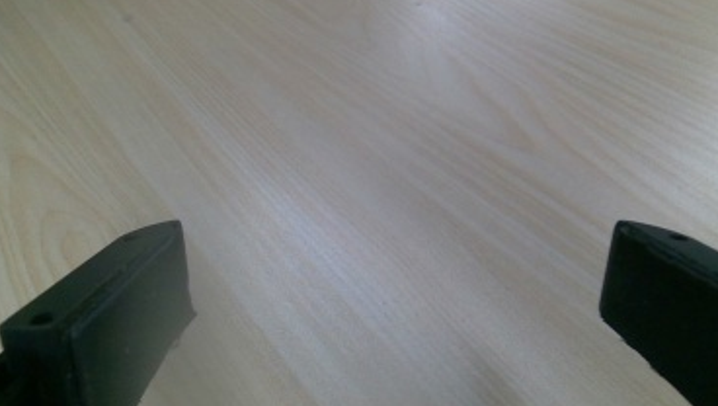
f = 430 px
Relative to the camera, the spot at pixel 203,24 sits at a depth of 23 centimetres.
Relative to the camera, the spot at pixel 535,121 sits at a depth of 19 centimetres.
Relative to the camera, the spot at pixel 625,172 sits at a depth of 18 centimetres.
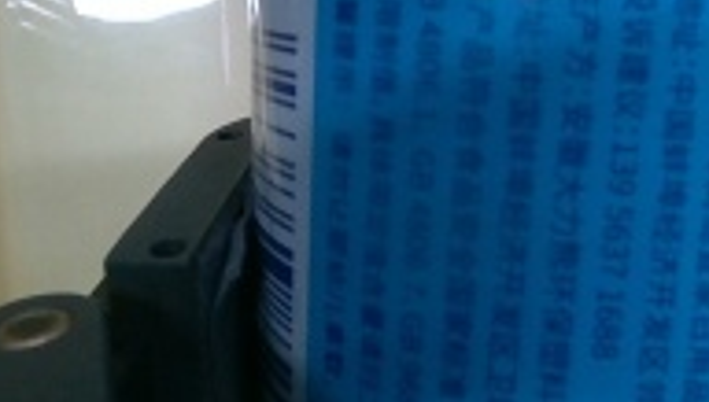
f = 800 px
Relative to the camera, the spot at pixel 334,42 sits at a depth of 6 centimetres.
Relative to the camera, the spot at pixel 64,16 sits at a depth of 29 centimetres.
Relative to the camera, the spot at pixel 160,60 sits at a depth of 30 centimetres.
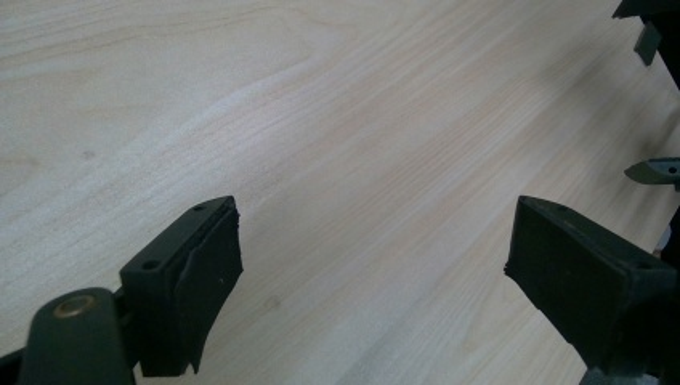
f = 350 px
Relative to the camera, the spot at pixel 255,337 sits at a depth of 13 centimetres.
Relative to the camera, the spot at pixel 12,109 sits at a depth of 11 centimetres.
Relative to the camera, the spot at pixel 661,32 sits at a depth of 28 centimetres.
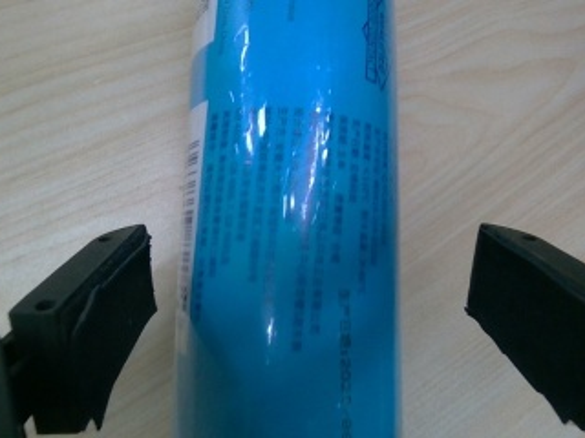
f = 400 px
Relative to the camera, the spot at pixel 372,283 sits at a depth of 9 centimetres.
Relative to the camera, the spot at pixel 479,156 sits at a depth of 17 centimetres.
Relative to the camera, the spot at pixel 53,52 sits at a depth of 13 centimetres.
